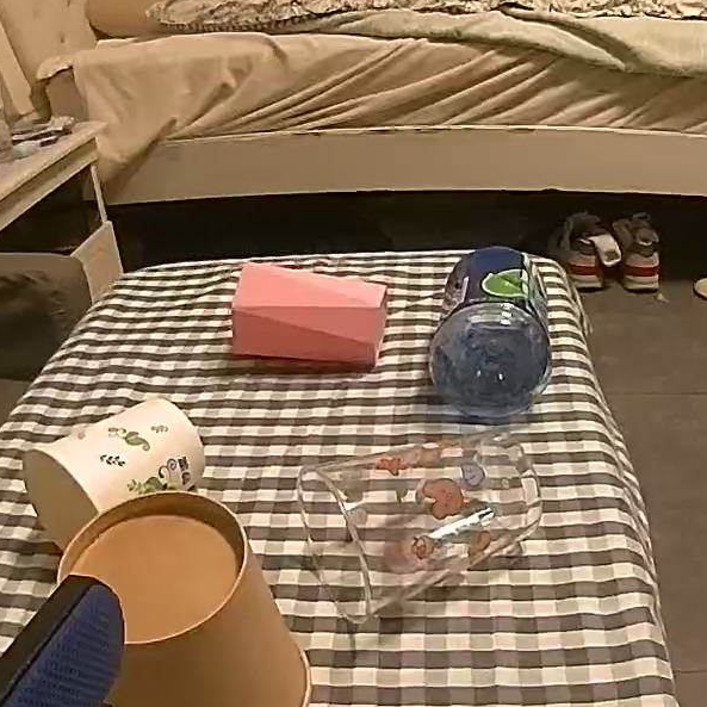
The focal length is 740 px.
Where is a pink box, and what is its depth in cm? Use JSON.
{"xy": [290, 312], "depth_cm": 46.2}
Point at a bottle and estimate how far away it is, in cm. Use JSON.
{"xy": [489, 361], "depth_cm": 42.2}
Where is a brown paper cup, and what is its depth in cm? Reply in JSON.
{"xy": [210, 689], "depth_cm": 23.2}
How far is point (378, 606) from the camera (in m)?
0.32
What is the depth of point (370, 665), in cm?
29.7
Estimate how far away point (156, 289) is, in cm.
59.3
